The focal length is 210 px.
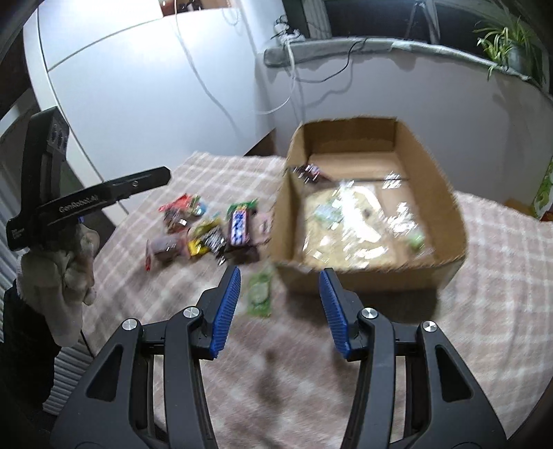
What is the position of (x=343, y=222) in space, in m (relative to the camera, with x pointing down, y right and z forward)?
(0.004, 0.061, 0.195)

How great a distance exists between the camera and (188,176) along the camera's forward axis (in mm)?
420

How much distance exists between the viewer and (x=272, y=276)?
0.220m

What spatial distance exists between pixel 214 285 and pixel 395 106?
65.9cm

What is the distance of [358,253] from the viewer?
0.169 meters

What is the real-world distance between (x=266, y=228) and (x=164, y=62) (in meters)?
0.475

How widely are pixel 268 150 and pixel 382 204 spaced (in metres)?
0.702

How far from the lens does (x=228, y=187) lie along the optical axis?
352 mm

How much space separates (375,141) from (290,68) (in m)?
0.476

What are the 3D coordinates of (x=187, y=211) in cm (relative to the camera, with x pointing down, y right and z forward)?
(-1.1, -14.1, 31.1)

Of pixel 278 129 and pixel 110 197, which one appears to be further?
pixel 278 129

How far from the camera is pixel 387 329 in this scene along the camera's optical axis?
0.208ft

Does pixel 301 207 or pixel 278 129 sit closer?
pixel 301 207

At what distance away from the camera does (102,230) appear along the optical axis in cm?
39.4

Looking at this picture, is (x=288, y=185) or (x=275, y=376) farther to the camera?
(x=288, y=185)

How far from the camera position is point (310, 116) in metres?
0.696

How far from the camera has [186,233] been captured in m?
0.281
